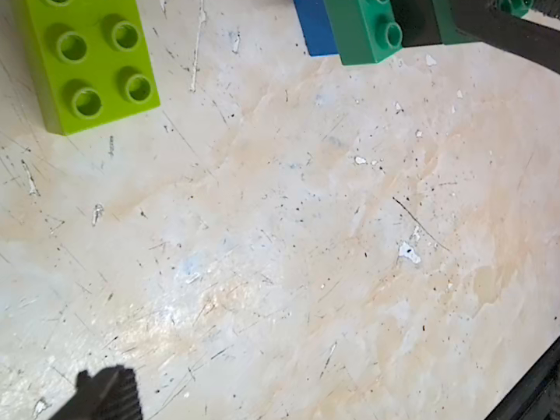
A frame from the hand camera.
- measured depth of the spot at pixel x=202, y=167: 213 mm
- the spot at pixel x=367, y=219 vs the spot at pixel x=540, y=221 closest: the spot at pixel x=367, y=219
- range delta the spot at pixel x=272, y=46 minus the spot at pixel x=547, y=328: -197 mm
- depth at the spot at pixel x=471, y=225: 337 mm
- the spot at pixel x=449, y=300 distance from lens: 331 mm
